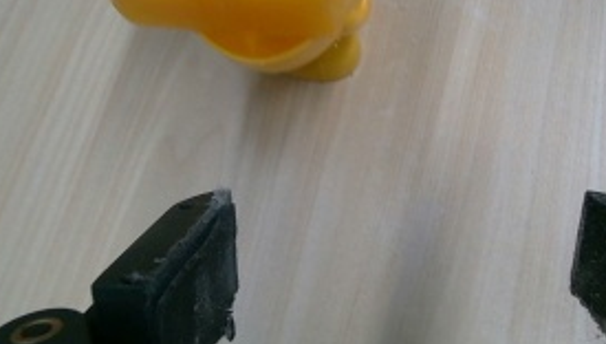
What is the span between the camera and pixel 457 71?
19.5 cm

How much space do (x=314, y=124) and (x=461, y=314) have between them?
0.313ft

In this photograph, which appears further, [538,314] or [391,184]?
[391,184]

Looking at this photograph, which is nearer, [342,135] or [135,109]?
[342,135]

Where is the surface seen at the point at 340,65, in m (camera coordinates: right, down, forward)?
(0.016, -0.044, 0.197)

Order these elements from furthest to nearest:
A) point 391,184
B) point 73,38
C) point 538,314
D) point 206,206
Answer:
1. point 73,38
2. point 391,184
3. point 538,314
4. point 206,206

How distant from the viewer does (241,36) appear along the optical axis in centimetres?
14.8

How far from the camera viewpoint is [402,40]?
204 mm

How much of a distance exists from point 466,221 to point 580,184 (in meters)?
0.047

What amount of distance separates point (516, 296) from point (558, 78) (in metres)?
0.090

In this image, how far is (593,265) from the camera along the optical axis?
0.086 meters

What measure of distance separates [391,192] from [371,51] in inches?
2.48

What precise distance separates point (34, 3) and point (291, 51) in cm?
16.5

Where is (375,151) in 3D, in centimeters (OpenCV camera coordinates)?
(3.0, -0.8, 19.3)

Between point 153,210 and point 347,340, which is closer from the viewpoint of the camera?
point 347,340

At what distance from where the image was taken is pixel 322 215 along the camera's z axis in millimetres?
190

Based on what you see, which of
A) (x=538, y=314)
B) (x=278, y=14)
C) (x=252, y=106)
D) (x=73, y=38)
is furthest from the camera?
(x=73, y=38)

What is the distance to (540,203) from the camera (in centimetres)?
17.3

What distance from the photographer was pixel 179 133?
213mm

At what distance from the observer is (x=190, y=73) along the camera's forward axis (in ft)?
0.720

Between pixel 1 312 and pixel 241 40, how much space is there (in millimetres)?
152

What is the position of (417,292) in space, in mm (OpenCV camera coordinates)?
(43, 45, 174)

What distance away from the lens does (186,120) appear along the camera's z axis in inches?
8.41
